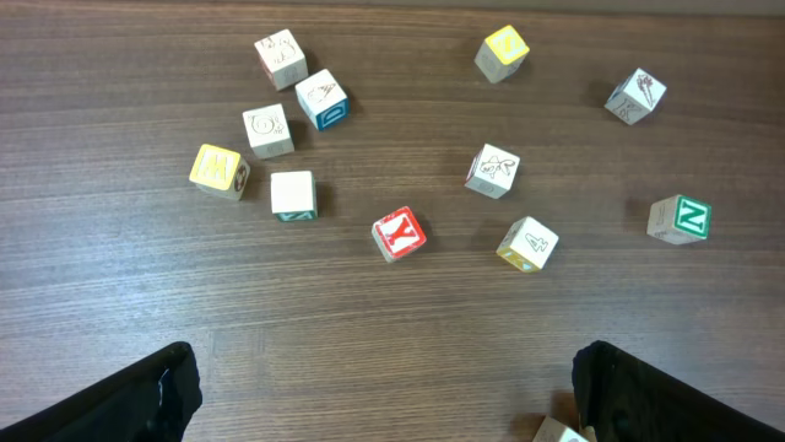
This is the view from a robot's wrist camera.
> Would the NumPy slice img[:, img.shape[1] // 2:] include the pale wooden cube at <633, 100>?
yes
> With x increasing rightward in the image, would sorting the list [the red-marked cube at <396, 231>, the pale wooden cube at <633, 100>] by descending x leave it unchanged?
no
